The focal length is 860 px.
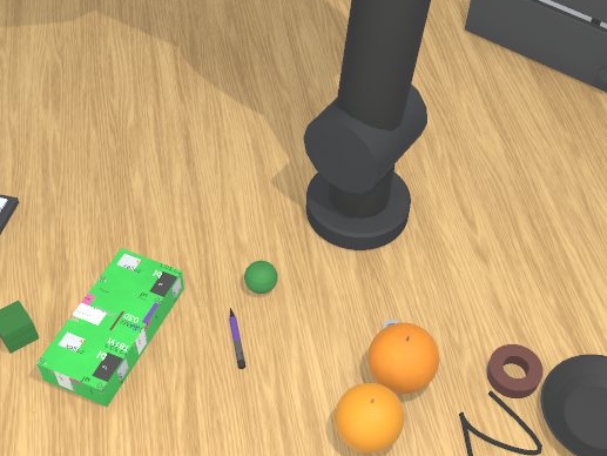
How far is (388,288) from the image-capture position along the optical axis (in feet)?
3.679

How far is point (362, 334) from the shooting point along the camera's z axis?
1.075m

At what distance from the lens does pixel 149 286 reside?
1065 millimetres

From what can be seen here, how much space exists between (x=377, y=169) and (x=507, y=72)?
1.602 feet

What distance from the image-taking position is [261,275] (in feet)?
3.544

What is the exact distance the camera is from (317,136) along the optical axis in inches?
41.51

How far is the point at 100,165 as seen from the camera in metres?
1.249

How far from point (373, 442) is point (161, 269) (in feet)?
1.144

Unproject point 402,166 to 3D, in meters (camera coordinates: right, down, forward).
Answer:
(0.145, -0.091, 1.264)

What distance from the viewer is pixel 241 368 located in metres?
1.036

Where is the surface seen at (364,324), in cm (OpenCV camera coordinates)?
(7.7, 12.3, 108.4)

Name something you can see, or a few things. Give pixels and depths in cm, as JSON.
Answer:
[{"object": "plate", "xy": [604, 411], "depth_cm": 100.7}, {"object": "block", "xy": [14, 327], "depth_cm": 102.6}, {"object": "pen", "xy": [236, 341], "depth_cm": 105.3}]

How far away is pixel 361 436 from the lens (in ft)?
3.038
